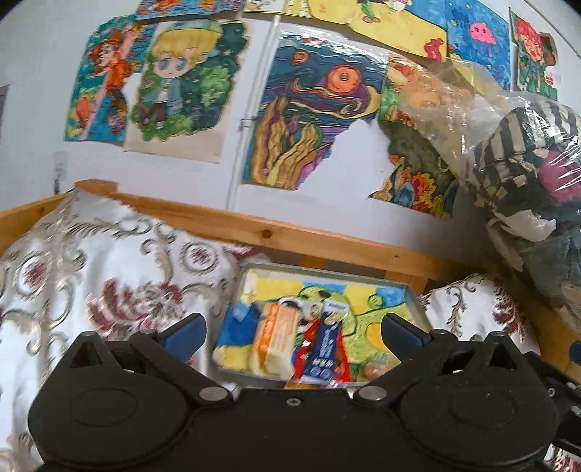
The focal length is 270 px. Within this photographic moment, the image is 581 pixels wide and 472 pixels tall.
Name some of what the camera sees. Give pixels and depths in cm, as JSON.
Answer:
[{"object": "round brown snack", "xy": [376, 365], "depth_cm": 35.1}, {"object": "wooden rail", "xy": [276, 232], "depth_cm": 54.7}, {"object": "patterned bedspread", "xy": [90, 283], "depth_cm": 27.6}]

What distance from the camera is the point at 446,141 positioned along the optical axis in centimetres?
43.2

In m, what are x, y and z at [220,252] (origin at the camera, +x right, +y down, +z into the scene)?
(-0.130, 0.004, 0.469)

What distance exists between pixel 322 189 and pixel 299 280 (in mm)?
208

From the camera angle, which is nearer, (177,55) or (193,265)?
(193,265)

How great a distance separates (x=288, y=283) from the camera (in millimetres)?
530

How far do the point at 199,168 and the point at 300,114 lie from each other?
0.252 m

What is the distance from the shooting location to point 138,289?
32.0 cm

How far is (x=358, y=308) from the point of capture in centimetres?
50.7

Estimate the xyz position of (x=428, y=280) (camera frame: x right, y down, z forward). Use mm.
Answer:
(322, 72, 589)

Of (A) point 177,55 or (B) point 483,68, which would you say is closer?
(B) point 483,68

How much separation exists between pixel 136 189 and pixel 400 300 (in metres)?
0.657

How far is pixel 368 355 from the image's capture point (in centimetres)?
40.7

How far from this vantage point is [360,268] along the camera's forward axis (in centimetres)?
57.4

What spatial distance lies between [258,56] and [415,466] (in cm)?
66.0

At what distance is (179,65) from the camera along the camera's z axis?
0.482 meters

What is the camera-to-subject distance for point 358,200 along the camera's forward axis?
1.966 feet

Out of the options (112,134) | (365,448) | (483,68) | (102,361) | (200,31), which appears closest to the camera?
(365,448)
